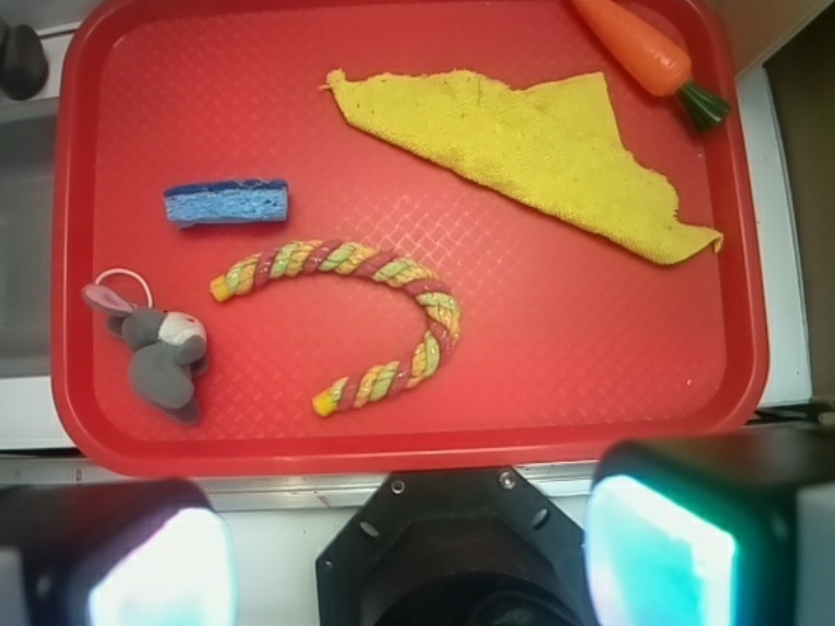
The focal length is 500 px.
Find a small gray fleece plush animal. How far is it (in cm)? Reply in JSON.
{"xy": [162, 355], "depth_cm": 25.4}
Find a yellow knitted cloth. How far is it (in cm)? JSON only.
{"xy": [535, 142], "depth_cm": 29.3}
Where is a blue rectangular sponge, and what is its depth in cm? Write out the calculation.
Pixel: (227, 204)
Edge pixels: (165, 207), (288, 199)
Size in the image = √((288 − 165)² + (207 − 199)²) = 123 px
Real size ≈ 6.8 cm
Depth = focal length × real size ÷ size in the image = 500 × 6.8 ÷ 123 = 27.6 cm
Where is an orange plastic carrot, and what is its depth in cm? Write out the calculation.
Pixel: (634, 36)
Edge pixels: (625, 71), (662, 33)
Size in the image = √((662 − 625)² + (71 − 33)²) = 53 px
Real size ≈ 3.2 cm
Depth = focal length × real size ÷ size in the image = 500 × 3.2 ÷ 53 = 30.2 cm
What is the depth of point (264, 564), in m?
0.29
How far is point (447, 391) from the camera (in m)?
0.29
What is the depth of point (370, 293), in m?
0.29
